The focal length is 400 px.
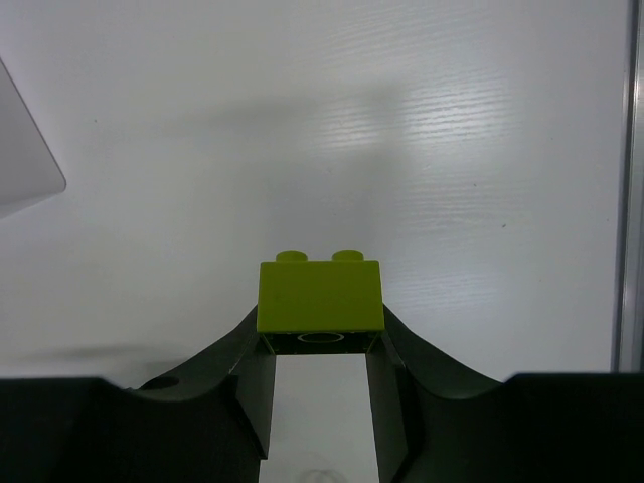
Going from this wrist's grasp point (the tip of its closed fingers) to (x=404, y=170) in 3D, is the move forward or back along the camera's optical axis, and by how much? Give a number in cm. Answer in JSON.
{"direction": "forward", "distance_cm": 15.7}

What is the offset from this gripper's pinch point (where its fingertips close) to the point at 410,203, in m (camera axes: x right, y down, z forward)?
(0.066, -0.055, 0.164)

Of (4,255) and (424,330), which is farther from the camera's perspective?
(4,255)

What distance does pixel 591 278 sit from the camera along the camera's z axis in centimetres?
31.1

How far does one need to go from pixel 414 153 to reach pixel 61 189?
0.30 meters

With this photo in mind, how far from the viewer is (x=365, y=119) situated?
298 mm

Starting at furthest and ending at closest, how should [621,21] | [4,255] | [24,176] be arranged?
[4,255]
[24,176]
[621,21]

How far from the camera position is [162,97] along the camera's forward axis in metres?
0.31

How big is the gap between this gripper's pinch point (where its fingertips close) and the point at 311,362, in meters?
0.24

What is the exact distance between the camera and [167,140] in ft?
1.06

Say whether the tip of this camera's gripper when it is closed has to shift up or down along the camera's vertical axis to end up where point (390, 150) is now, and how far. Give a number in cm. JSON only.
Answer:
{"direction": "up", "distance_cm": 9.5}

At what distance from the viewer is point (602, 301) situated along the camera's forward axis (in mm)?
315

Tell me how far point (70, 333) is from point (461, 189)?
1.308ft

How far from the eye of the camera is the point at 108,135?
12.97 inches

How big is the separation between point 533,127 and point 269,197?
20.7 centimetres

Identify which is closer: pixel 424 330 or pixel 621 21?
pixel 621 21

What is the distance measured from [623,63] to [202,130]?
30.7 cm

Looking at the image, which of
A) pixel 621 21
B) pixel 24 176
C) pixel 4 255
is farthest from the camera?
pixel 4 255

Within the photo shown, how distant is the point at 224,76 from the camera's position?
0.993 feet

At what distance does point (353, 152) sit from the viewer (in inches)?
12.08

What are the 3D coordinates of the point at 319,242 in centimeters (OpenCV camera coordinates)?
(-0.8, -0.4, 33.3)

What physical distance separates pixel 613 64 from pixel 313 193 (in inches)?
8.96

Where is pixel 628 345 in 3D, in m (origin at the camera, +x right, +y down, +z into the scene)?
(0.249, 0.083, 0.326)

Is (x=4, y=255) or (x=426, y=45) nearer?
(x=426, y=45)

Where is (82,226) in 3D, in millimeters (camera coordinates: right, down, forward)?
(-227, -18, 359)

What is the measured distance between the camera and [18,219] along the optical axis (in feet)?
1.20

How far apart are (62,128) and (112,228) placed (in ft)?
0.30
